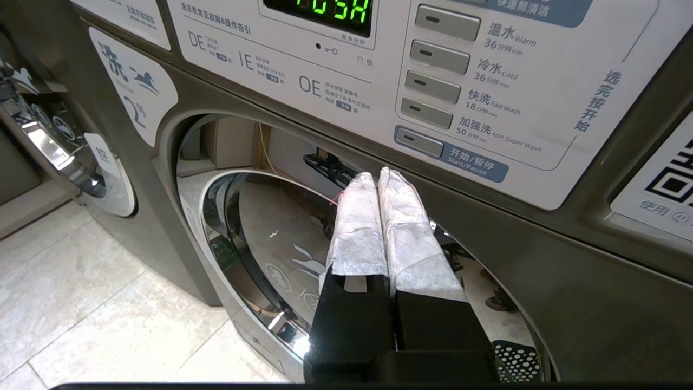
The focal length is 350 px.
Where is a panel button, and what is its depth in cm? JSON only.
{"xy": [441, 57], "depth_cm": 16.6}
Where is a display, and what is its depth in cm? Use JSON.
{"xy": [345, 15], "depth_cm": 17.8}
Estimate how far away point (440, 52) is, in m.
0.164
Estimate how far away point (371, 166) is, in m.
0.242
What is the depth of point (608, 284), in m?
0.201
